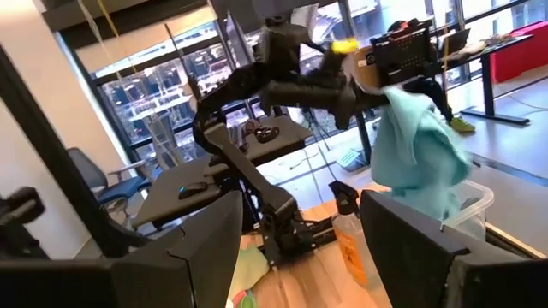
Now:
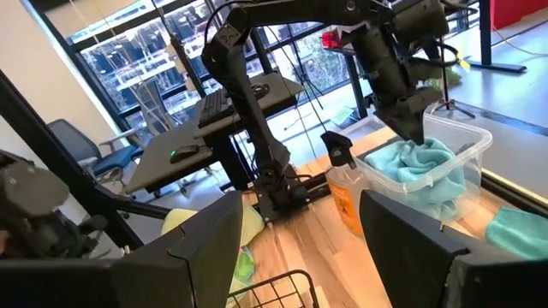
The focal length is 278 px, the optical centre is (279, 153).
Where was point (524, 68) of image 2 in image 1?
[527, 121]
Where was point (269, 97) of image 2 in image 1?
[278, 140]
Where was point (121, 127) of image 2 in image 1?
[131, 158]
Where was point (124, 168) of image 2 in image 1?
[129, 198]
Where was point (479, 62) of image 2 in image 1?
[482, 113]
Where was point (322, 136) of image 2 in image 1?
[330, 184]
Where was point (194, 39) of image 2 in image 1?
[208, 77]
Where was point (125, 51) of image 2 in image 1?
[142, 85]
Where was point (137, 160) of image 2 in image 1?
[143, 192]
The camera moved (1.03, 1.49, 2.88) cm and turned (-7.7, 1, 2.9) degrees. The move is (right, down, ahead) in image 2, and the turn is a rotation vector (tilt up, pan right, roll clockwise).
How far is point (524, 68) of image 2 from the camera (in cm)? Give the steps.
Same point in image 1: (527, 121)
Lens distortion: small
With the camera's turn undone = (527, 121) rotated by (7.7, -1, -2.9) degrees = (522, 70)
Parallax in x = 522 − 524 = -2 px, too small to triangulate
Estimated depth ≈ 253.0 cm
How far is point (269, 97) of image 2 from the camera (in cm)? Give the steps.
Same point in image 1: (278, 140)
Lens distortion: small
With the camera's turn undone = (278, 140) rotated by (7.7, -1, -2.9) degrees = (271, 102)
Parallax in y = 102 − 97 = 5 px, too small to triangulate
Estimated depth ≈ 111.0 cm
